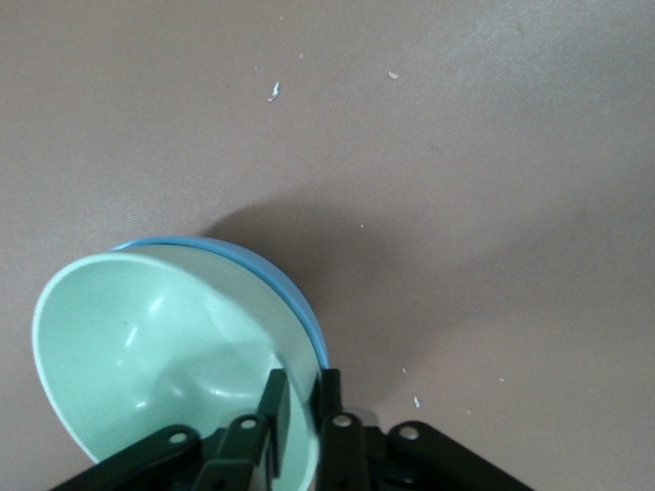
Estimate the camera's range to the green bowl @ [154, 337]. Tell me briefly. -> Looks like 201 millimeters.
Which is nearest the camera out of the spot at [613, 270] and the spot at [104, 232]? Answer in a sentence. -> Pretty sure it's the spot at [613, 270].
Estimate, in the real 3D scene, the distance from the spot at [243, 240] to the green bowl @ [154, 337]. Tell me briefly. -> About 66 millimeters.
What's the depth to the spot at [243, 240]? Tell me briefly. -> 212 millimeters.
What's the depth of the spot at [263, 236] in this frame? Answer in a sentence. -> The spot at [263, 236] sits about 210 millimeters away.
